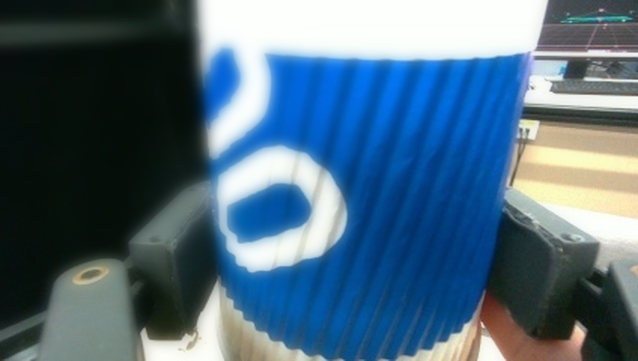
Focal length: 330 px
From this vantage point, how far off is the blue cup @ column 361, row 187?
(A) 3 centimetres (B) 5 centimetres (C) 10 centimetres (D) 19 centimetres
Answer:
B
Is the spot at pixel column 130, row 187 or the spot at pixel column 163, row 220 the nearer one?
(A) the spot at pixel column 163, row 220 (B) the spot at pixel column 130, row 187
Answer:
A
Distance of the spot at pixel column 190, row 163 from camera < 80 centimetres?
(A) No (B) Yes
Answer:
A
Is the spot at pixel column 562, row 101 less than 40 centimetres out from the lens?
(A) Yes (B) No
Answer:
B
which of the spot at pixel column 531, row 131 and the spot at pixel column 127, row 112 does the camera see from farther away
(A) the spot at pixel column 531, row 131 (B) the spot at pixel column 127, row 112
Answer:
A
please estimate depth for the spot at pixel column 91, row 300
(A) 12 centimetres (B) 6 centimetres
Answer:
B
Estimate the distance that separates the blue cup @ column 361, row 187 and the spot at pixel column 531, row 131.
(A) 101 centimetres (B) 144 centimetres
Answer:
B
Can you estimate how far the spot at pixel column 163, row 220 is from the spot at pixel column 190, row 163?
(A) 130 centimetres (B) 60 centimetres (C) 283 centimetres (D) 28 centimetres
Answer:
A
